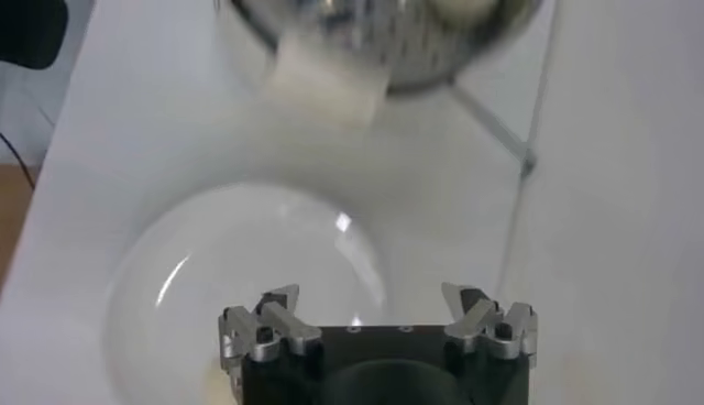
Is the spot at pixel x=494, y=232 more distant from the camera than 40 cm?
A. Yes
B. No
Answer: A. Yes
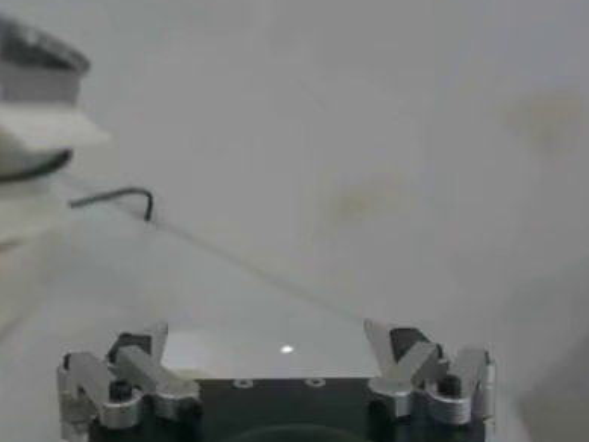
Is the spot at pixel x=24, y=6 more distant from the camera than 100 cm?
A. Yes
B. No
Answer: B. No
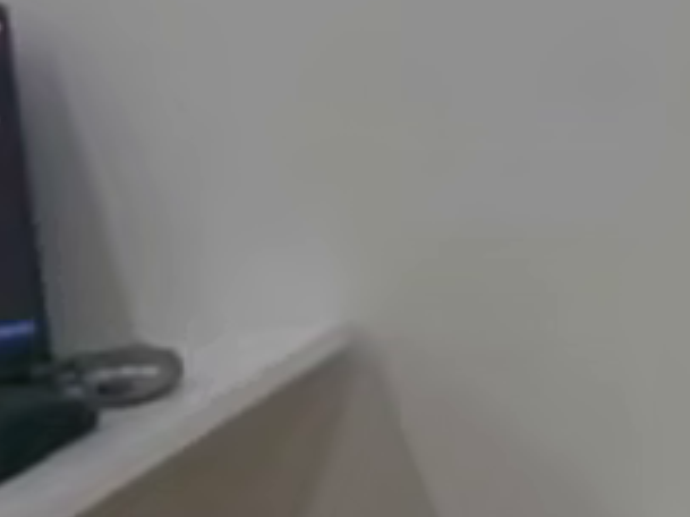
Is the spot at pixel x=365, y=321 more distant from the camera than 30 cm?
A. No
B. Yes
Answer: B. Yes
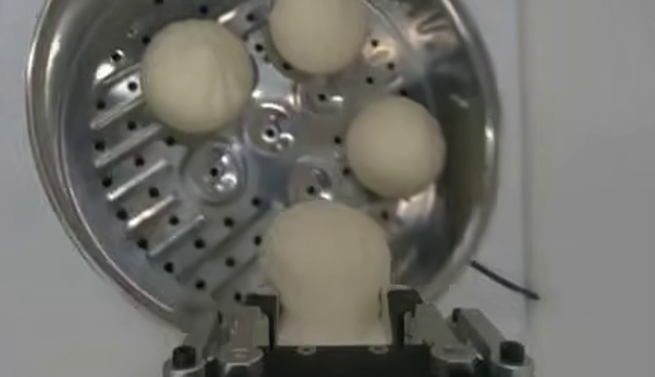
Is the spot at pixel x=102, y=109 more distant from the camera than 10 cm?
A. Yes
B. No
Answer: A. Yes
